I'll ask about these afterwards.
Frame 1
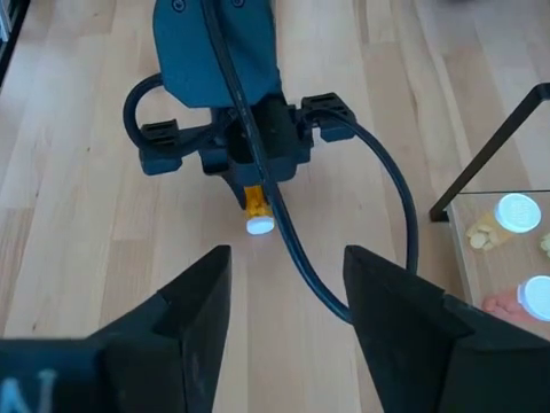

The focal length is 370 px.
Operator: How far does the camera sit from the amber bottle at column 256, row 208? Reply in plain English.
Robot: Estimated at 34.7 cm.
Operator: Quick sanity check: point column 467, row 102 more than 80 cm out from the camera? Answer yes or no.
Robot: No.
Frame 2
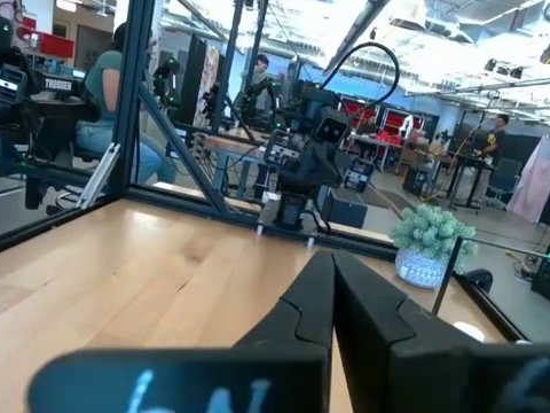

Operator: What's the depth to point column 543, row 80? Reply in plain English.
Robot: The camera is 454.7 cm from point column 543, row 80.
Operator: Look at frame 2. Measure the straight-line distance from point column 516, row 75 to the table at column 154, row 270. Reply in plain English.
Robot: Just about 565.4 cm.
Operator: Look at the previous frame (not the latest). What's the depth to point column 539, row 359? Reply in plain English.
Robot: Around 4.6 cm.
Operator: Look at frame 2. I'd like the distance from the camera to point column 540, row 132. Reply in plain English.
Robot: I'd say 479.7 cm.
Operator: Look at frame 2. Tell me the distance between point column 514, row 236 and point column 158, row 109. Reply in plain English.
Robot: Close to 474.7 cm.
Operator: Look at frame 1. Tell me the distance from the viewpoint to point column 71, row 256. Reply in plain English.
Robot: 36.7 cm or so.
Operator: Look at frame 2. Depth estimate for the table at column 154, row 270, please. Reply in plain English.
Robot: 52.7 cm, roughly.
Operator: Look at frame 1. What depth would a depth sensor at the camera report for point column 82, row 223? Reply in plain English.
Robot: It's 38.2 cm away.
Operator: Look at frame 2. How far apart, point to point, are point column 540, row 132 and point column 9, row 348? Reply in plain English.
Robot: About 601.3 cm, straight-line.
